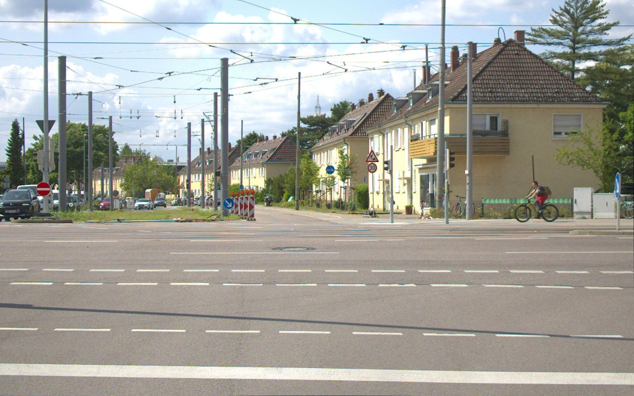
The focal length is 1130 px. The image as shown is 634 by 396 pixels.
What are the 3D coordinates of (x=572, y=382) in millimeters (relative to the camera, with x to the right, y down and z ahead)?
(1985, 1445, 8712)

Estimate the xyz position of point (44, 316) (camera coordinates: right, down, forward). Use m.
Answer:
(-2.82, 1.28, 11.81)

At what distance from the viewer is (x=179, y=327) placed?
37.2 ft

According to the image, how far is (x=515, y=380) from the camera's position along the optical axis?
345 inches

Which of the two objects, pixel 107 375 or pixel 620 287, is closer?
pixel 107 375

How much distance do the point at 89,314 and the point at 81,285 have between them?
9.92 feet

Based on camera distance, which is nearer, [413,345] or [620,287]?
[413,345]

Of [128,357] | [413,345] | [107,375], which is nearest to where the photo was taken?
[107,375]

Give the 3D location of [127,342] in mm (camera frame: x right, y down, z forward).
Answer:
(-1720, 1355, 10397)

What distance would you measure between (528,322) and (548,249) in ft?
30.0

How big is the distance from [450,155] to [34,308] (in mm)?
46452

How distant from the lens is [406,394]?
8152 millimetres

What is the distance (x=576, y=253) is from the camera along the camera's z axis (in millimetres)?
20358

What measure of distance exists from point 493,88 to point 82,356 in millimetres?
55845

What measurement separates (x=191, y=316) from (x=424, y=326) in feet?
8.04

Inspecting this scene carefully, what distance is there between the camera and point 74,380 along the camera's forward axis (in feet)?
27.5

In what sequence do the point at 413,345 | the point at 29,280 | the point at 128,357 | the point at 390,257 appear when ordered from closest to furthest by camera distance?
the point at 128,357, the point at 413,345, the point at 29,280, the point at 390,257

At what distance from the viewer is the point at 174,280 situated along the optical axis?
15.7 m

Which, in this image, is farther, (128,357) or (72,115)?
(72,115)

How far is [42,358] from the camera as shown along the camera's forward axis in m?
9.39

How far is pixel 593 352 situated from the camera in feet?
33.6

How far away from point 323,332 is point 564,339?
2373mm

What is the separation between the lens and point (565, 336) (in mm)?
11160
